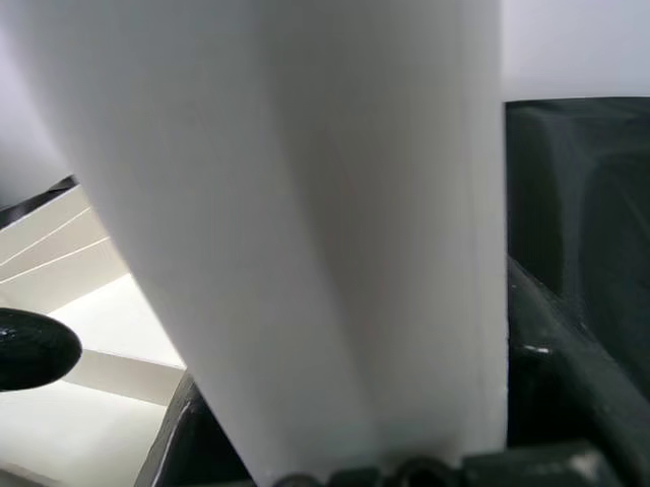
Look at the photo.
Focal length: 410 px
| closer one (the spot at (578, 89), the spot at (444, 281)) | The spot at (444, 281). |
| lens-to-spot at (610, 48) distance | 394 millimeters. |
| depth reading for the spot at (275, 37) | 41 millimeters. |
| the spot at (84, 113) z distance from camera | 45 millimeters. |
| depth at the spot at (299, 184) | 47 millimeters. |
| the spot at (187, 433) camera distance | 64 millimeters. |
| dist the spot at (610, 48) to the spot at (275, 37) | 477 millimeters. |
